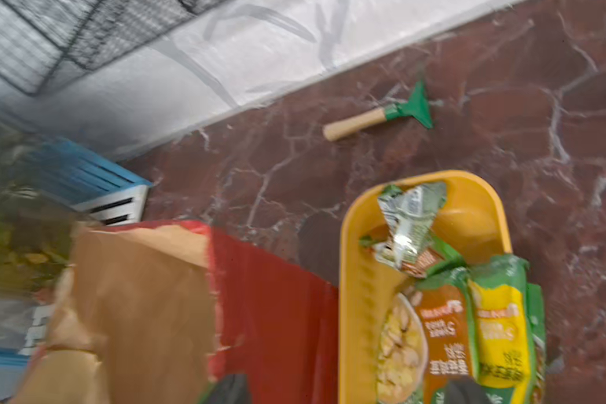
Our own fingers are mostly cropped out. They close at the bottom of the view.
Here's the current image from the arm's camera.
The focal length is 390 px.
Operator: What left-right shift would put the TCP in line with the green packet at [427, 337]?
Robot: Roughly 7.4 centimeters to the right for the green packet at [427, 337].
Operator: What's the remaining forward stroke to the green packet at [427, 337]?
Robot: 19.0 centimeters from the fingertips.
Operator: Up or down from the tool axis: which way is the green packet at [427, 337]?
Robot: For pointing at the green packet at [427, 337], the required vertical shift in the gripper frame is down.
